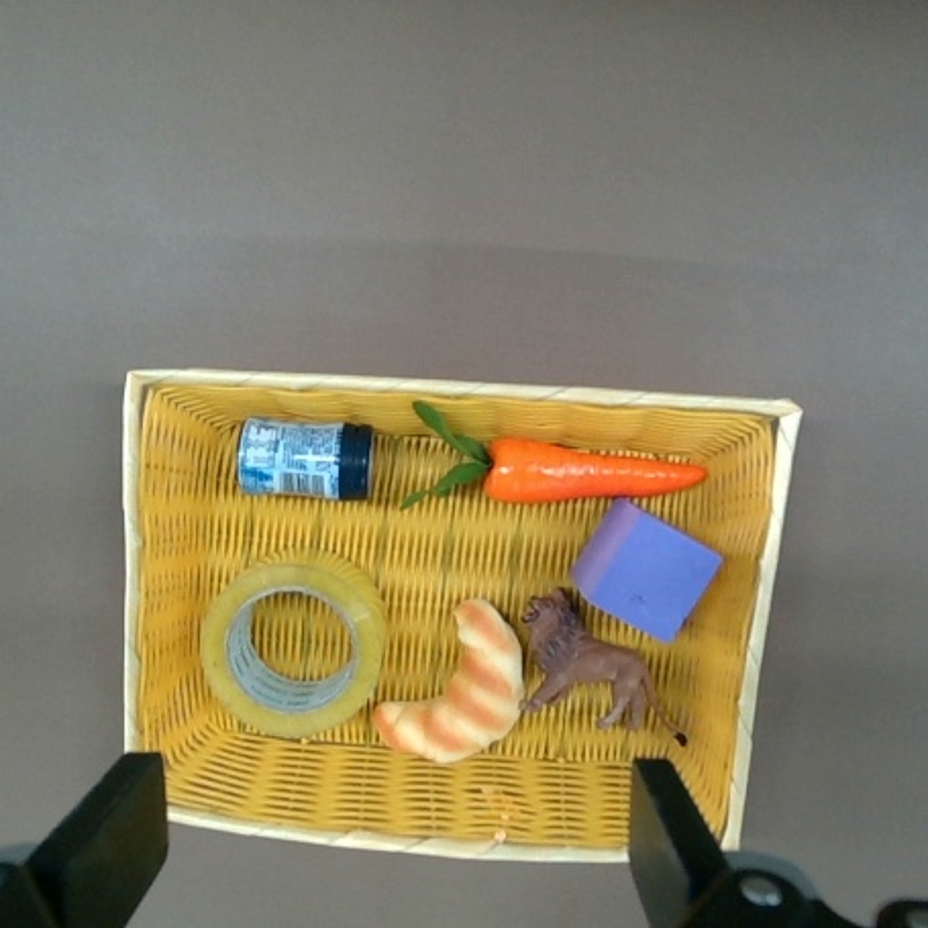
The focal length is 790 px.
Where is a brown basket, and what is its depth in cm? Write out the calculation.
Pixel: (545, 796)
Edge pixels: (127, 602), (764, 635)
Size in the image = √((764 - 127)² + (635 - 602)²) = 638 px
Actual size ≈ 38.0 cm
Depth = focal length × actual size / size in the image = 790 × 38.0 / 638 = 47.1 cm
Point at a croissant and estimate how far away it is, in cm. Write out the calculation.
Pixel: (455, 725)
Edge pixels: (414, 753), (513, 631)
Size in the image = √((513 - 414)² + (753 - 631)²) = 157 px
Actual size ≈ 10.4 cm
Depth = focal length × actual size / size in the image = 790 × 10.4 / 157 = 52.3 cm
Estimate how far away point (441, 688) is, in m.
0.54
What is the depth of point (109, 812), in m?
0.13
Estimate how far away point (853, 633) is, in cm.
53.0
